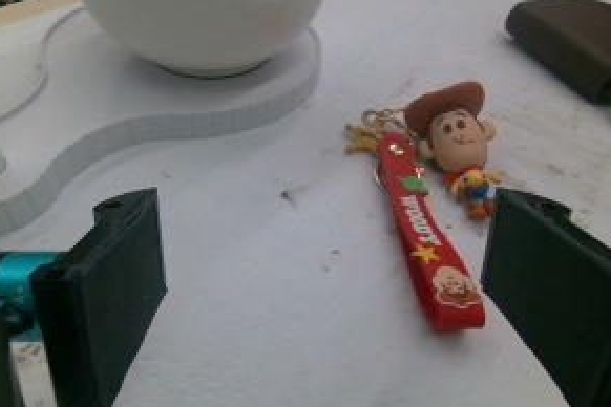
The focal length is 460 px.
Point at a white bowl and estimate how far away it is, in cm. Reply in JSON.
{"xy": [204, 15], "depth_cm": 20.0}
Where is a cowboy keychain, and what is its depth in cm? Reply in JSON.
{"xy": [441, 133], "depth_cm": 22.0}
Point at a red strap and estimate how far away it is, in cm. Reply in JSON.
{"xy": [448, 294], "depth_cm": 15.8}
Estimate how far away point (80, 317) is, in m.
0.068
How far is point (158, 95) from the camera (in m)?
0.236
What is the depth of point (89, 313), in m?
0.070
